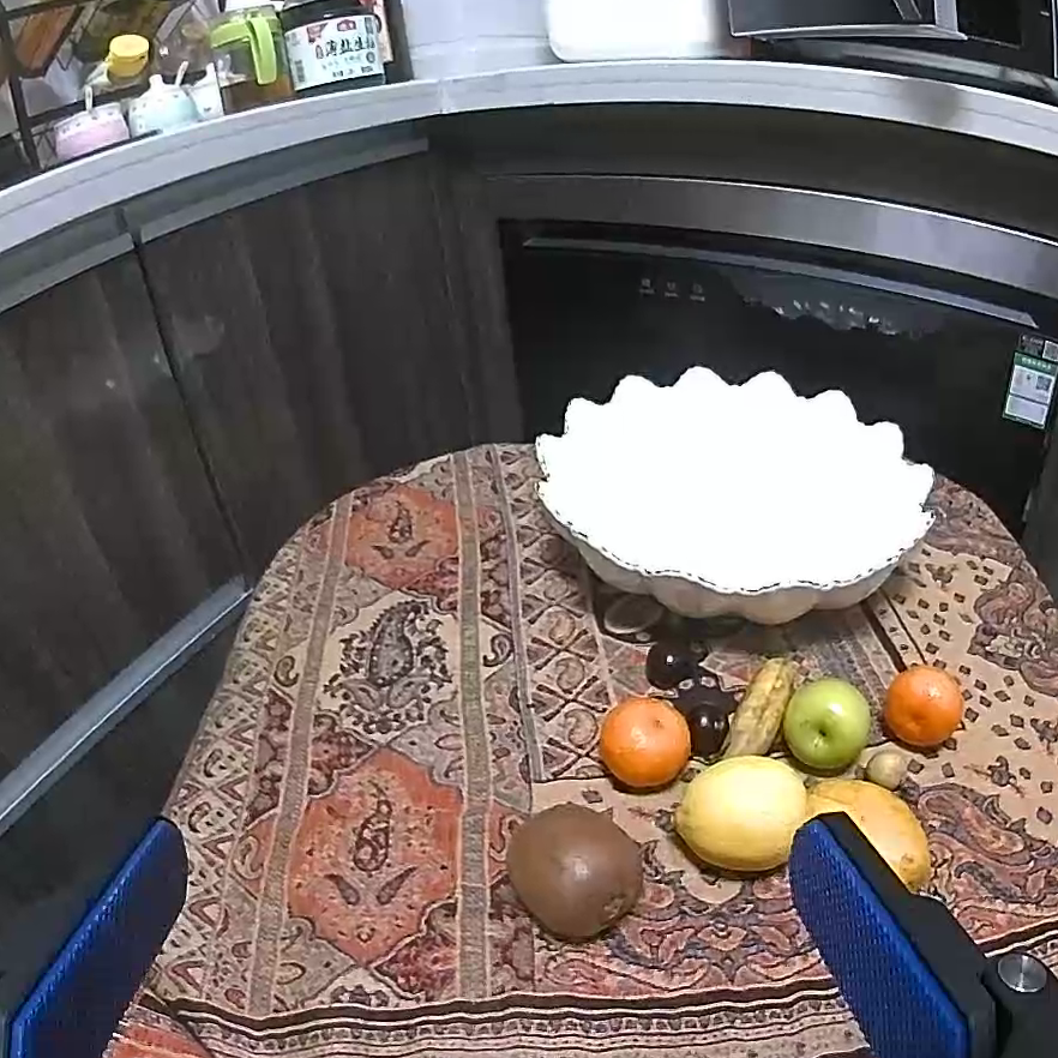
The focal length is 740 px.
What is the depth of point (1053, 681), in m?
0.374
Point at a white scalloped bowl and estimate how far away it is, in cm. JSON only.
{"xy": [773, 526], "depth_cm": 52.6}
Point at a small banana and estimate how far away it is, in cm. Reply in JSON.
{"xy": [759, 715], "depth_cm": 37.2}
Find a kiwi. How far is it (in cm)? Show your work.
Position in the image: (572, 861)
Edges: (527, 910), (619, 827)
Apparent size = √((619 - 527)² + (910 - 827)²) = 124 px
Physical size ≈ 5.4 cm
Distance from the camera = focal length × physical size / apparent size = 740 × 5.4 / 124 = 32.2 cm
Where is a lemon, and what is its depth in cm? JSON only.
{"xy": [739, 812], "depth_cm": 30.9}
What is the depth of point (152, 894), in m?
0.097
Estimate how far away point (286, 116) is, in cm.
49.4
